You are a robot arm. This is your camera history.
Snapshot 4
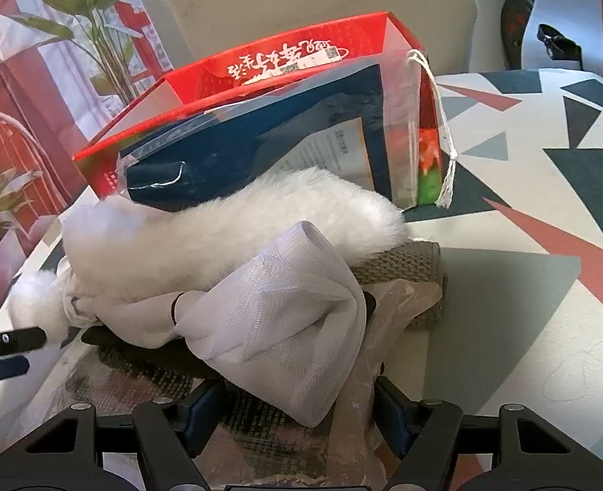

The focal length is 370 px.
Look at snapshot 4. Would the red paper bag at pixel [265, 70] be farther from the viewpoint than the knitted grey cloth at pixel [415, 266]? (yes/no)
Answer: yes
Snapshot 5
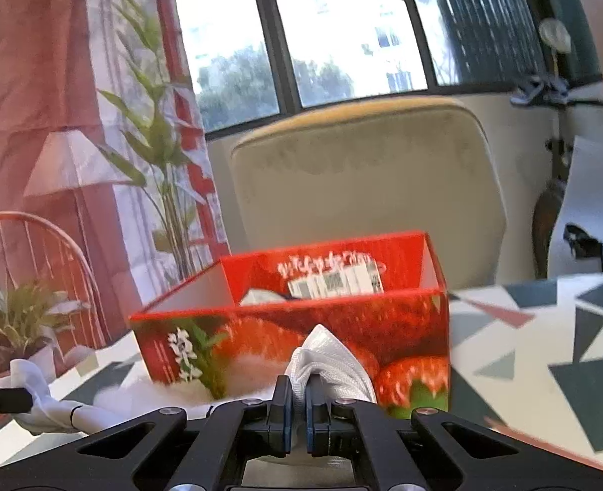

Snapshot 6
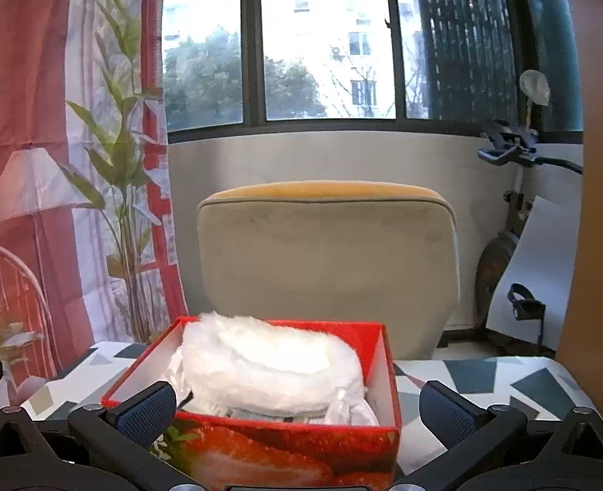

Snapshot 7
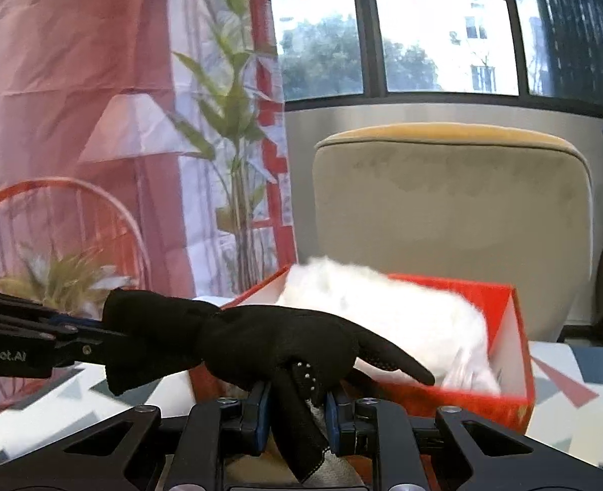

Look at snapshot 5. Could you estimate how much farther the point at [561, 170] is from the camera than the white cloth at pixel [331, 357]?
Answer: 109.8 centimetres
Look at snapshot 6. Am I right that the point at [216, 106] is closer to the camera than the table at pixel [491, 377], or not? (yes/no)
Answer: no
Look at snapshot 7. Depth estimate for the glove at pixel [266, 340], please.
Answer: 13.1 centimetres
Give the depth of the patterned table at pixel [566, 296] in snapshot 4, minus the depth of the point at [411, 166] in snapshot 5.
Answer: -34.0 centimetres
